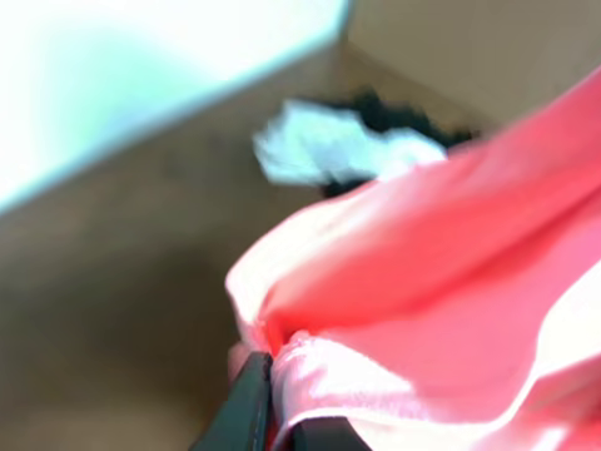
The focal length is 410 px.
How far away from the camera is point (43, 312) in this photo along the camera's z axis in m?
0.38

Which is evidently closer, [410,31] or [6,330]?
[6,330]

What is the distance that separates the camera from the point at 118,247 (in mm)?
449

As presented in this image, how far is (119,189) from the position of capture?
1.645 feet

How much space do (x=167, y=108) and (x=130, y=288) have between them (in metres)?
0.30

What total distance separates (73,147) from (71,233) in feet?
0.40

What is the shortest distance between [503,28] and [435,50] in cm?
12.2

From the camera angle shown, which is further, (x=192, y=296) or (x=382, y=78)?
(x=382, y=78)

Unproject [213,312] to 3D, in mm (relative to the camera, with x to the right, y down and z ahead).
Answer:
(-93, 92, 425)

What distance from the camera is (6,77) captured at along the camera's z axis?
14.92 inches

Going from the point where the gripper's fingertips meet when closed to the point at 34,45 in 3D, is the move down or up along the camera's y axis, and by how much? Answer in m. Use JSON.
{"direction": "up", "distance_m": 0.213}

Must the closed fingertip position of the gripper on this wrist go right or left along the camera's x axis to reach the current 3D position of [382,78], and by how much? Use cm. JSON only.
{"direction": "right", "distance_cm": 17.3}

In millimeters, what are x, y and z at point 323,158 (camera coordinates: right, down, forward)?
(31, -95, 580)

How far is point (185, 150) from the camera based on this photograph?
1.882ft

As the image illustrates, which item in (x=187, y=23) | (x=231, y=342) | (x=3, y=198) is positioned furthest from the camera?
(x=187, y=23)

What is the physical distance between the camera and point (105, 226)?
0.46 meters

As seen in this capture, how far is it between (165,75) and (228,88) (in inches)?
6.13

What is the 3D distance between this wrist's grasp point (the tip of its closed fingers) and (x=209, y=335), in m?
0.33

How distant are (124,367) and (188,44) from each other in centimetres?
43.0

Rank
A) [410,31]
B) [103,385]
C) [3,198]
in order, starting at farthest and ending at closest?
1. [410,31]
2. [3,198]
3. [103,385]

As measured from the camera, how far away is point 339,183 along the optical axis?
0.57 metres

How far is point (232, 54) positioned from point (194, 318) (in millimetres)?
440

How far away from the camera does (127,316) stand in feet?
1.31

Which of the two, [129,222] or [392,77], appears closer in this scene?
[129,222]

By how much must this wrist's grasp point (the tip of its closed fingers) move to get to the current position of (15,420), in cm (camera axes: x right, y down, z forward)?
(-23.0, 12.9, 22.5)

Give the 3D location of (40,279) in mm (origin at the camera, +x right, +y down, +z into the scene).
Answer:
(-270, 57, 402)

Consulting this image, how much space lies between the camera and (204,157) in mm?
574
